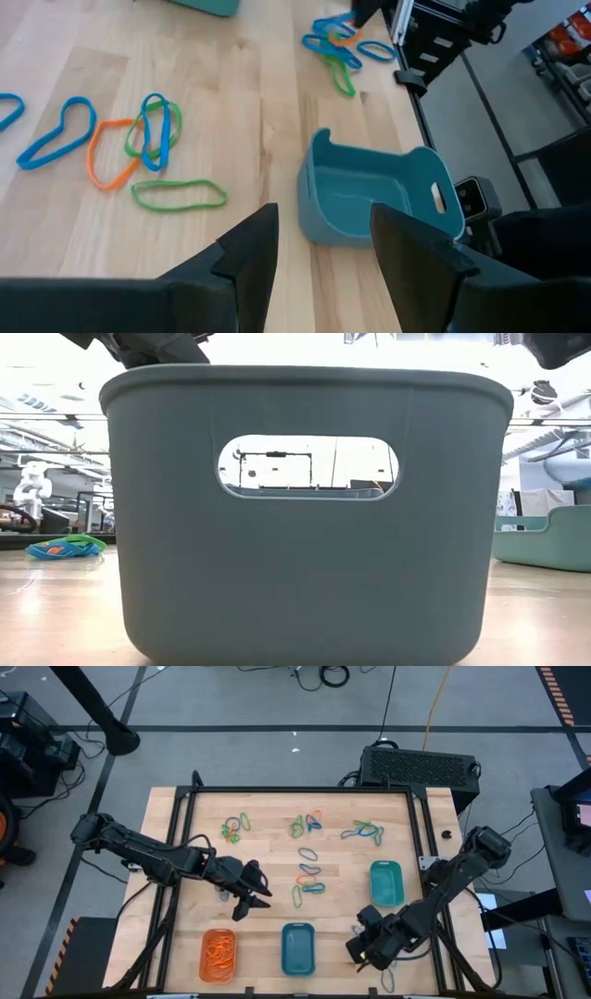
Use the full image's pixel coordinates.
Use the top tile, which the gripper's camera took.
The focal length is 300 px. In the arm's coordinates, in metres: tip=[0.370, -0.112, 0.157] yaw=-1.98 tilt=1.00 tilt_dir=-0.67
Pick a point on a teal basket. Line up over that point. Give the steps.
Teal basket: at (378, 193)
Where the gripper would land: (235, 303)
Offset right in the picture ≈ 0.145 m
Offset up in the picture ≈ 0.123 m
Picture right, in the arm's axes = (cos(yaw), sin(yaw)) = (cos(-1.98), sin(-1.98)) = (-0.398, -0.917)
Picture up, in the arm's axes = (-sin(yaw), cos(yaw)) = (0.917, -0.398)
Move = offset right · picture right + offset up · picture up = 0.145 · (-0.398, -0.917) + 0.123 · (0.917, -0.398) = (0.055, -0.182) m
Goal = tip + move = (0.370, -0.112) + (0.055, -0.182) = (0.425, -0.294) m
Distance to move = √(0.055² + (-0.182)²) = 0.190 m
Lined up before moving (within 0.02 m)? 0.190 ≥ 0.02, so no
